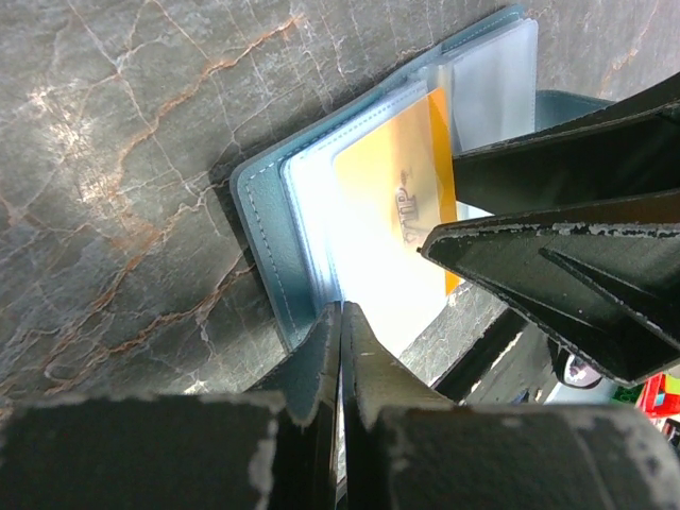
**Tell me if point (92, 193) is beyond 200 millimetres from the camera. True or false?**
False

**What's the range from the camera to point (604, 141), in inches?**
5.9 inches

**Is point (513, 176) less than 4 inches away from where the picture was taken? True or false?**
False

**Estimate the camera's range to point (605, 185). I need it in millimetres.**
160 millimetres

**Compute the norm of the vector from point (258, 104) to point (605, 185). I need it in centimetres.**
12.3 centimetres

